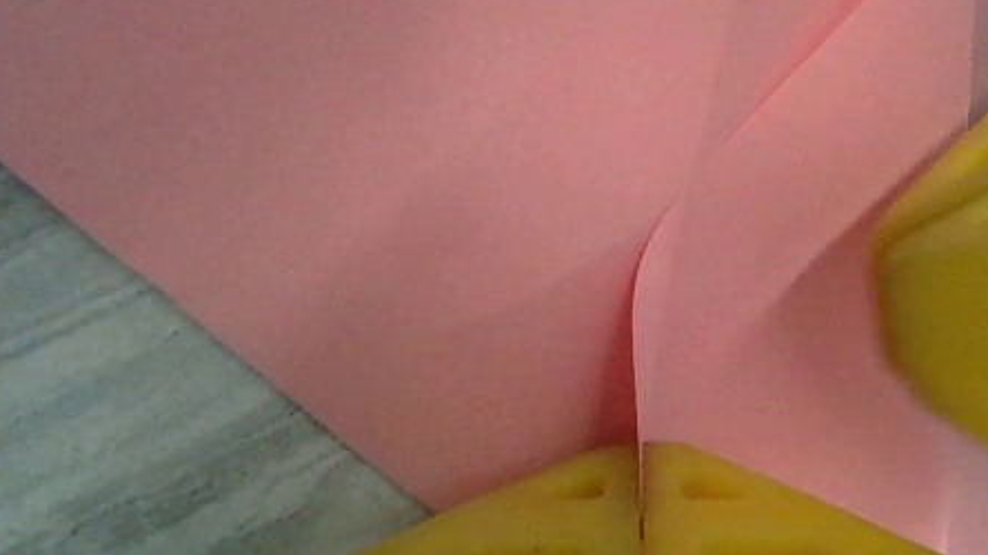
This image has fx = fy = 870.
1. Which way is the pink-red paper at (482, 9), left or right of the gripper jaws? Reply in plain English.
For the pink-red paper, it's left.
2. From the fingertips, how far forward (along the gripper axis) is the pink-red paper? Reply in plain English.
1.2 cm in the pointing direction.
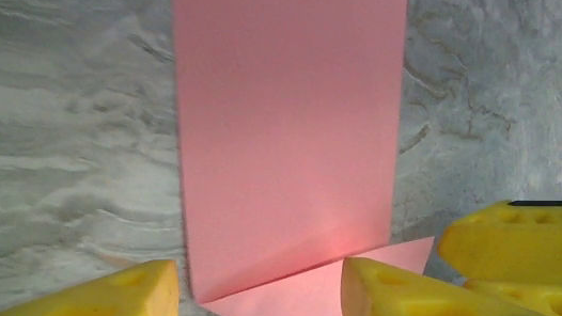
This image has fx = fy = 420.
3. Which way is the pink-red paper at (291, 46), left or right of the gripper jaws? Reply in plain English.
For the pink-red paper, it's right.
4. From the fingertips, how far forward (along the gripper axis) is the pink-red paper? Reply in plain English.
6.5 cm in the pointing direction.
